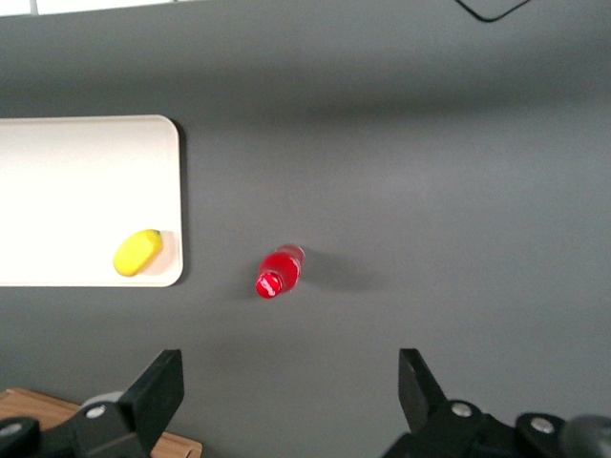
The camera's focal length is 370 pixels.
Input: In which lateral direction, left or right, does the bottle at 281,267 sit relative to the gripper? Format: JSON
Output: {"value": "left"}
